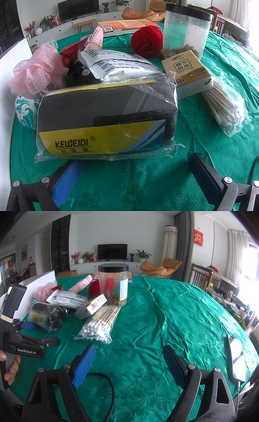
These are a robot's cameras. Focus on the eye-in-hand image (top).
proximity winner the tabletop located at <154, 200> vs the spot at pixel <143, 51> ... the tabletop located at <154, 200>
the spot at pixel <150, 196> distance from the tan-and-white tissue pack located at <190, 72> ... 0.14 metres
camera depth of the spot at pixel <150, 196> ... 0.08 metres
